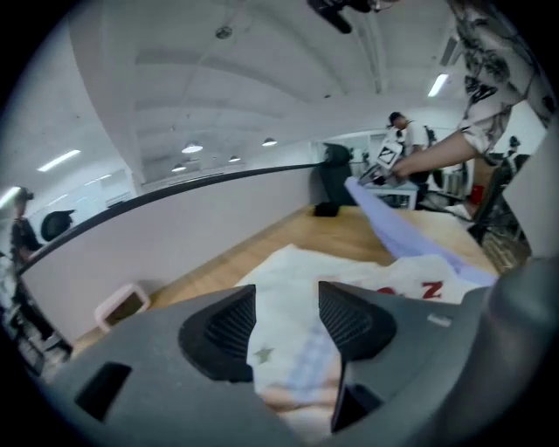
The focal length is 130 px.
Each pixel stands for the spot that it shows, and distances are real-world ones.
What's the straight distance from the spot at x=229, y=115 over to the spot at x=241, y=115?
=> approximately 45.5 cm
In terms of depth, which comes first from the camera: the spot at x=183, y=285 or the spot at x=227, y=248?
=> the spot at x=183, y=285
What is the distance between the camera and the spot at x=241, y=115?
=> approximately 386.0 cm
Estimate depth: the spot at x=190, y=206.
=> approximately 33.8 cm
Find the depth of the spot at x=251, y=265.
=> approximately 35.1 cm
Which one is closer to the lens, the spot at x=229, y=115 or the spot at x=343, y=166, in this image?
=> the spot at x=343, y=166
